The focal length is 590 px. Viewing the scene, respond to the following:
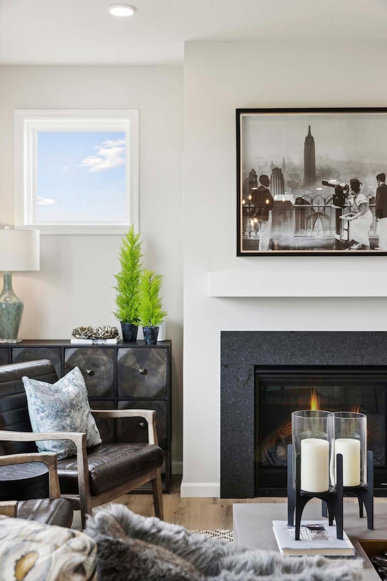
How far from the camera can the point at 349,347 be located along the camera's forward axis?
353 cm

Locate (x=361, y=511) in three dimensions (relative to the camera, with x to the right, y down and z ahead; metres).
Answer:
(0.63, 0.82, 2.19)

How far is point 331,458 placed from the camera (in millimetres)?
2018

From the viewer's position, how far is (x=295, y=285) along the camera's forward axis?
346cm

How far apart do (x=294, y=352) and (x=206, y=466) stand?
879 millimetres

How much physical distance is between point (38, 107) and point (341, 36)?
6.68ft

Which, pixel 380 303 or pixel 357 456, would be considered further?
pixel 380 303

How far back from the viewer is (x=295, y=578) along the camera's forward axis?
917 millimetres

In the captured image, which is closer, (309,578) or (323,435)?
(309,578)

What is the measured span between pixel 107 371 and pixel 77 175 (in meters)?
1.43

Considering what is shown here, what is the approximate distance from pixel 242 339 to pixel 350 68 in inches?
68.8

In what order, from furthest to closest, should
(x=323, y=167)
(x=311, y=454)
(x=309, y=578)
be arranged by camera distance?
(x=323, y=167) → (x=311, y=454) → (x=309, y=578)

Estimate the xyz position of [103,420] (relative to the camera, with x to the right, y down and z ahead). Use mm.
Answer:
(-555, 800, 3605)

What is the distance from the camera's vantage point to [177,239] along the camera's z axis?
4062mm

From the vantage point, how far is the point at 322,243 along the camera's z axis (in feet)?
11.5

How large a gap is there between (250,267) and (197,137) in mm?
850

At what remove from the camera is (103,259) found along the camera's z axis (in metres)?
4.08

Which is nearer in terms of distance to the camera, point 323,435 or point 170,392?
point 323,435

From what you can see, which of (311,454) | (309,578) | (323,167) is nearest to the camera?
(309,578)

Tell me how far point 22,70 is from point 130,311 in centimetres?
183

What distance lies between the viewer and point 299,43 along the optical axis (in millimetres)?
3521

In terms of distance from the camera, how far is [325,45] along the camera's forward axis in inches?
138

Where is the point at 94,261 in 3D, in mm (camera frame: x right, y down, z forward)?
(-686, -199, 4078)
